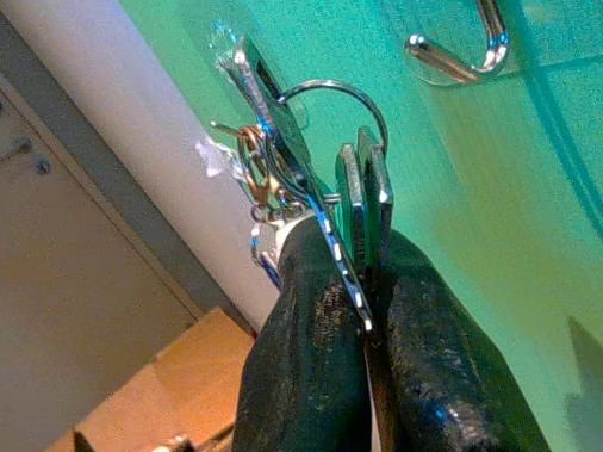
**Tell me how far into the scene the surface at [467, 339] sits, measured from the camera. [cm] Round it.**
around 7 centimetres

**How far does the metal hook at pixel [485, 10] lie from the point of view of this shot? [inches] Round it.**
around 3 inches

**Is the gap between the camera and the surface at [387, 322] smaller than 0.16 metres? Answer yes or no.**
yes

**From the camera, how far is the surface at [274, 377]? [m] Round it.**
around 0.06 metres

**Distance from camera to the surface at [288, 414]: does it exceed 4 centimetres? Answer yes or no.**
yes

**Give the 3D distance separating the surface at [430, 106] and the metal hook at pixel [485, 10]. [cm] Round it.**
around 3 centimetres

